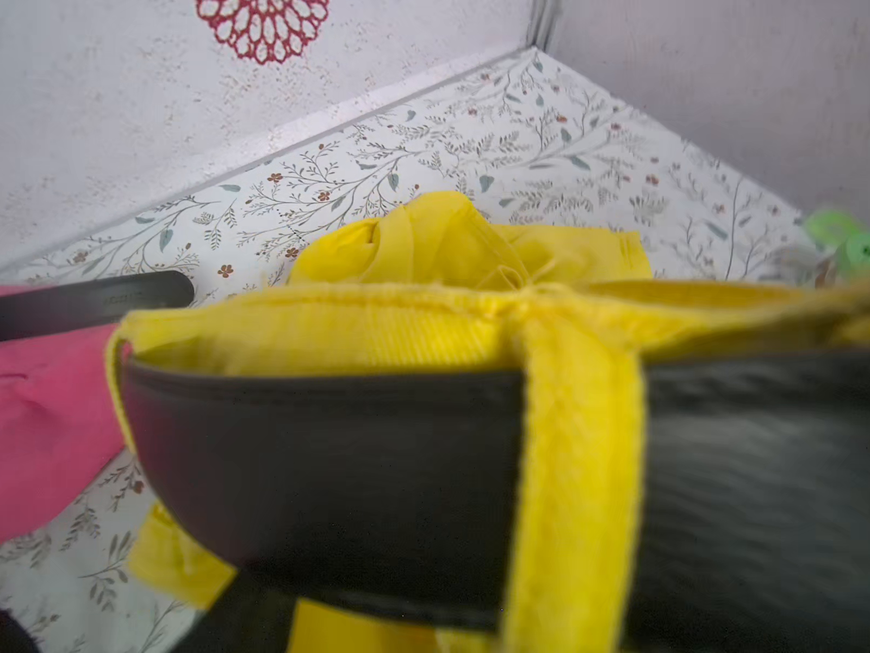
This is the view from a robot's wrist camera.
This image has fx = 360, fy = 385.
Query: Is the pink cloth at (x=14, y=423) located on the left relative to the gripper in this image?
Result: yes
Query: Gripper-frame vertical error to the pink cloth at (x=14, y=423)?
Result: 9.0 centimetres down
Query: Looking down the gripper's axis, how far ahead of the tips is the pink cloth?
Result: 14.1 centimetres
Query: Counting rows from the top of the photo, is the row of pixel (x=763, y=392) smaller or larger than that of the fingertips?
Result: smaller
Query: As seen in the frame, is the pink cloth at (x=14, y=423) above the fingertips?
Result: yes
